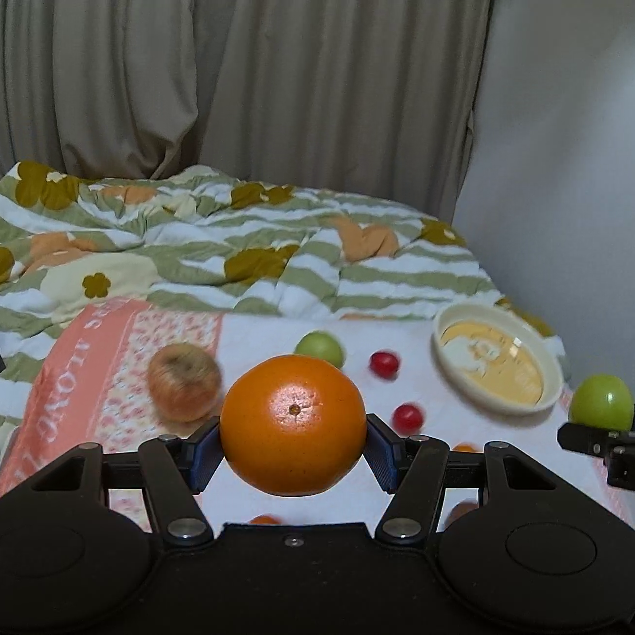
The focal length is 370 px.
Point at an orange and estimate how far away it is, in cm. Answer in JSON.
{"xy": [294, 417], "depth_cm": 12.1}
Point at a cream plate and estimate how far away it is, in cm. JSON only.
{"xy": [500, 362], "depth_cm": 44.5}
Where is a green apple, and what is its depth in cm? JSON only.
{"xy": [603, 402], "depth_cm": 16.7}
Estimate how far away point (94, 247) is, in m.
0.830
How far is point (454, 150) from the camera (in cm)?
125.1
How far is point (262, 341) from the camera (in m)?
0.427
